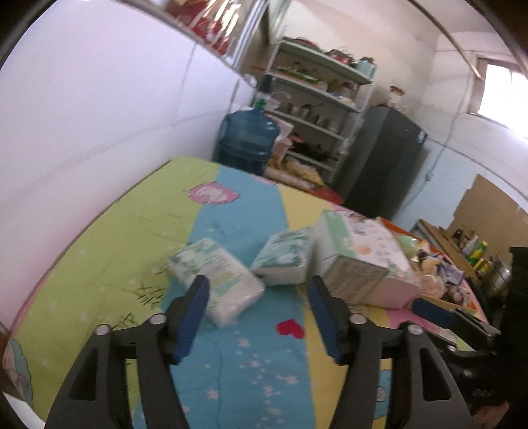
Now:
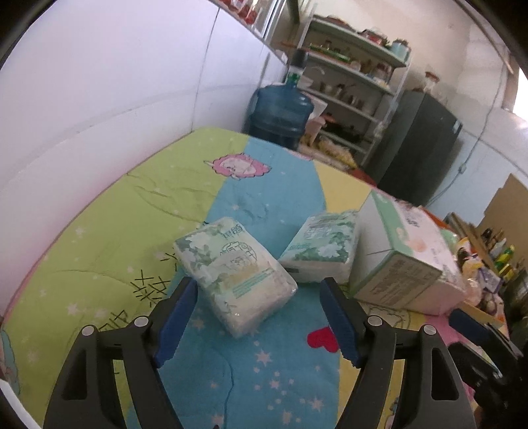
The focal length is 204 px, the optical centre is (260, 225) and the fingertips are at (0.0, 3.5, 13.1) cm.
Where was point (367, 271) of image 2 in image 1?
[321, 273]
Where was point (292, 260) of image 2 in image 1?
[259, 268]
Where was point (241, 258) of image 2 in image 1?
[220, 268]
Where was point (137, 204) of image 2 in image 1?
[130, 229]
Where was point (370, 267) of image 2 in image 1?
[323, 269]
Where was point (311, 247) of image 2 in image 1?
[273, 257]
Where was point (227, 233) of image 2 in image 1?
[208, 249]
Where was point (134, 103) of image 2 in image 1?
[118, 138]
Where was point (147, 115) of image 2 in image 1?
[131, 149]
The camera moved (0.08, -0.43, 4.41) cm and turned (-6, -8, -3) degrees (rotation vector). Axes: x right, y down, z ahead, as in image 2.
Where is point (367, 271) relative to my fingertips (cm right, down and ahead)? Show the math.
Same point in image 1: (321, 273)
Lens distortion: too large to triangulate
Estimated depth ~ 14.1 cm
Right of the camera ~ 8.4 cm
Down from the camera ~ 3.6 cm
Offset = (right, down, depth) - fingertips = (8.4, 3.6, 14.1) - (0.0, 3.5, 13.1) = (8.4, 0.1, 1.0) cm
Between the fingers? no
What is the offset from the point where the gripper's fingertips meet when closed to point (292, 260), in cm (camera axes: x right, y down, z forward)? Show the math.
Same point in image 1: (259, 268)
Lens distortion: small
Corrected for the turn = (259, 268) rotated by (6, 8, 3) degrees = (286, 247)
Disparity in y = 247 - 260 = -13 px
Pixels from centre = 247 - 225 = 22 px
Depth = (focal length * move down - pixels from centre * move ahead) / disparity = (204 * (-0.43) - 22 * 4.41) / (-13) = (-87.72 - 97.02) / (-13) = -184.74 / (-13) = 14.2 cm
Right of the camera = (x - centre x) * depth / focal length = (292 - 260) * 14.2 / 204 = 2.2 cm
Down from the camera = (y - centre y) * depth / focal length = (260 - 225) * 14.2 / 204 = 2.4 cm
Offset = (right, down, depth) - fingertips = (2.2, 2.4, 14.2) - (0.0, 3.5, 13.1) = (2.2, -1.1, 1.1) cm
Between the fingers? maybe
